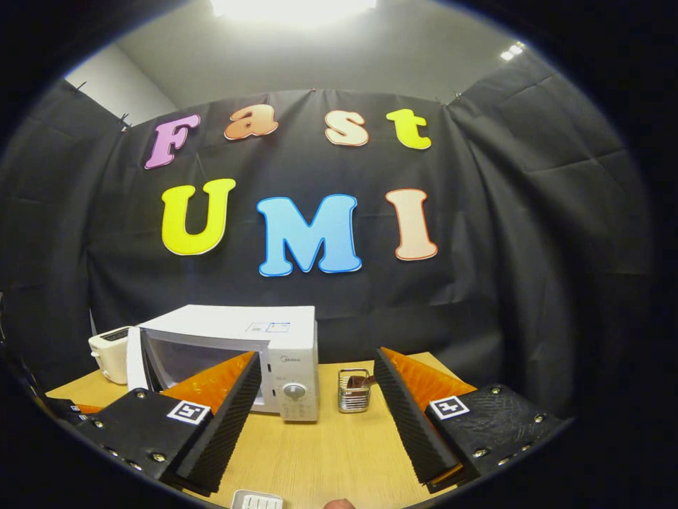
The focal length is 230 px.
Question: What distance separates point column 226, row 346 from the camera?
[A] 75 cm [B] 34 cm [C] 165 cm [D] 362 cm
Answer: [B]

Question: Which has the larger distance to the camera, point column 397, row 406 or point column 340, row 411?
[A] point column 397, row 406 [B] point column 340, row 411
Answer: [B]

Question: Please tell me the depth of point column 391, row 119 as seen from the camera.
[A] 409 cm [B] 189 cm [C] 87 cm [D] 884 cm
Answer: [C]

Question: Find the depth of point column 498, row 230.
[A] 118 cm [B] 75 cm
Answer: [B]

Question: What distance is point column 373, row 304 from the camera at?
[A] 121 cm [B] 75 cm [C] 196 cm
Answer: [B]

Question: Please report the distance between the lens and point column 417, row 320.
[A] 37 cm [B] 75 cm
Answer: [B]

